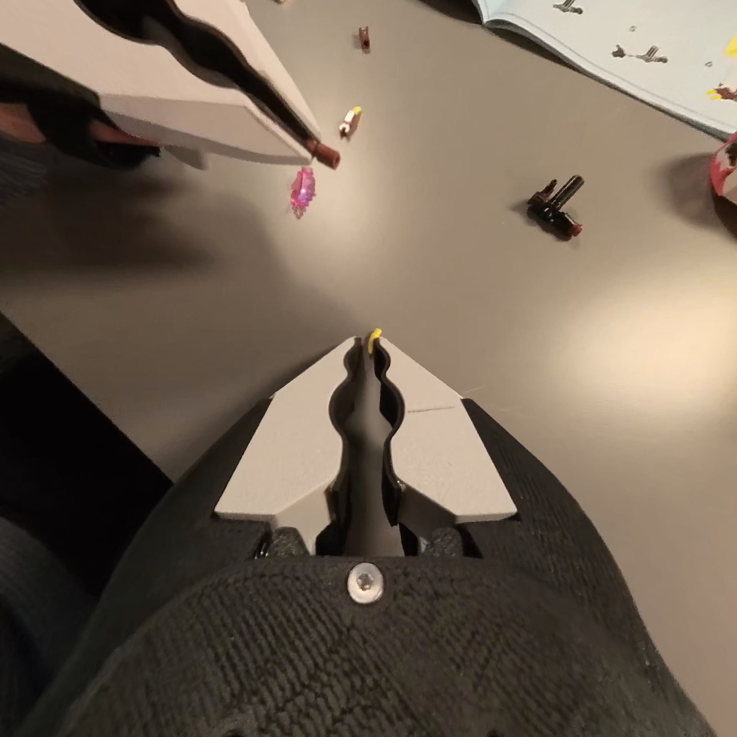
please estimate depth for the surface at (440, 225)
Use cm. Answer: 17.2 centimetres
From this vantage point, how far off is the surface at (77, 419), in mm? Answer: 232 millimetres
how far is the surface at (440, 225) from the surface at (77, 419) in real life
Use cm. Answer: 29.1 centimetres
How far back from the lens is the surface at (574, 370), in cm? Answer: 15.1 centimetres
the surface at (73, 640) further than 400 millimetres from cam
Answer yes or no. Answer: no
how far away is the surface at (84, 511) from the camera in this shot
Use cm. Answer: 21.7 centimetres
